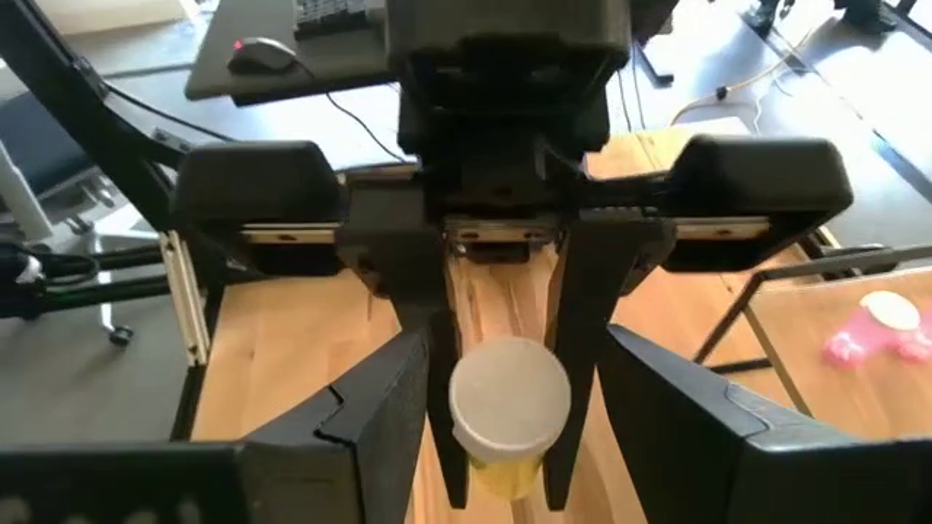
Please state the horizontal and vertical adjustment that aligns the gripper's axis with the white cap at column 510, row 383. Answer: left: 0.3cm, down: 0.7cm
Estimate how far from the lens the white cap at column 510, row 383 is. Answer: 10.5cm
